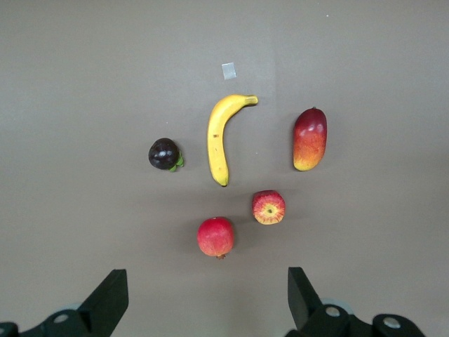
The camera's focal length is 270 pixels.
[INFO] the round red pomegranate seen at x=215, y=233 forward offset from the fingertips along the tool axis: 0.369 meters
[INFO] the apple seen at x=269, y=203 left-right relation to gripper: Right
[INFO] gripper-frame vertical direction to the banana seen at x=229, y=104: Up
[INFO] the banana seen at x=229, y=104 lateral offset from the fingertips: Right: 0.016 meters
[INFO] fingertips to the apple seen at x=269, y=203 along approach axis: 0.362 meters
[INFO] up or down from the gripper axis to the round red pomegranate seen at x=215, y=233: Down
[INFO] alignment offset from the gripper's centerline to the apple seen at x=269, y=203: Right: 0.092 meters, down: 0.032 meters
